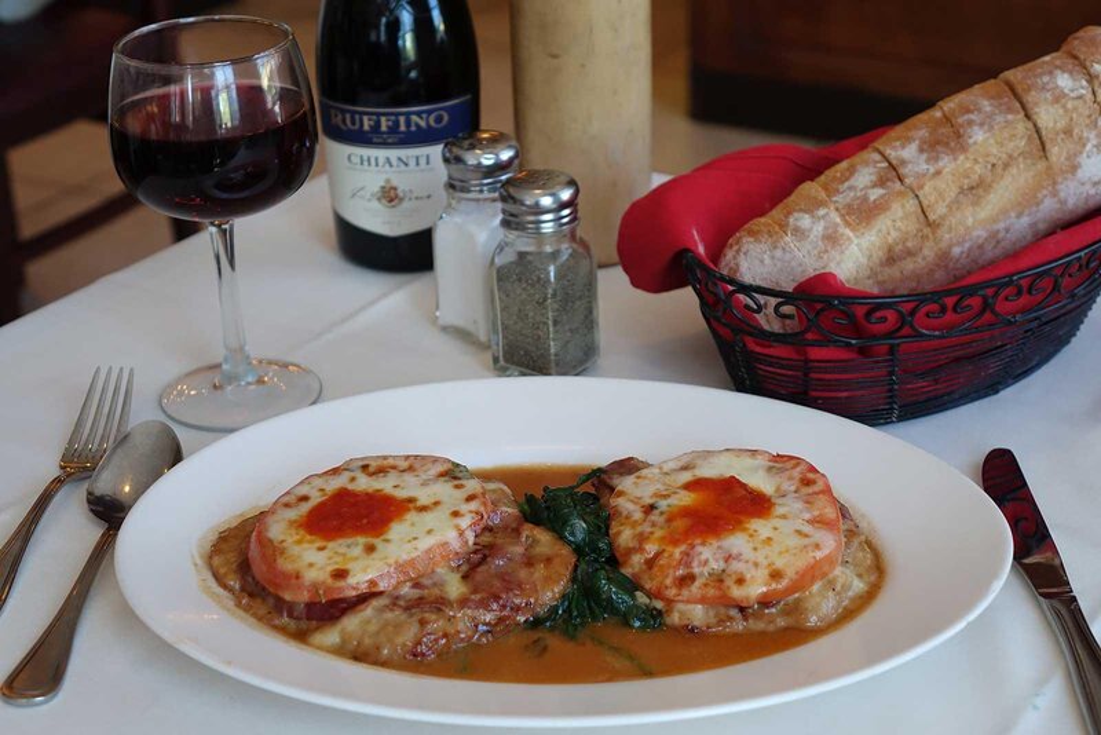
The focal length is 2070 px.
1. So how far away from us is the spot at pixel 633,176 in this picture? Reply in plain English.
It's roughly 1005 mm from the lens.
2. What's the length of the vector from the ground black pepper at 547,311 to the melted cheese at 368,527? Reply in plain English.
It comes to 198 mm.
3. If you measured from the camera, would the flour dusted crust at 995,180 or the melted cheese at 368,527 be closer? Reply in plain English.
It looks like the melted cheese is nearer.
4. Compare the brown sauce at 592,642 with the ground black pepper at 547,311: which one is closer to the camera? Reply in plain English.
The brown sauce, by the look of it.
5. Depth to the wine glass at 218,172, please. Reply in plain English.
839 mm from the camera.
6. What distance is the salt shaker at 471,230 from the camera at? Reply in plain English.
Its depth is about 918 mm.
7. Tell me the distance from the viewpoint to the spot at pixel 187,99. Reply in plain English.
Close to 826 mm.
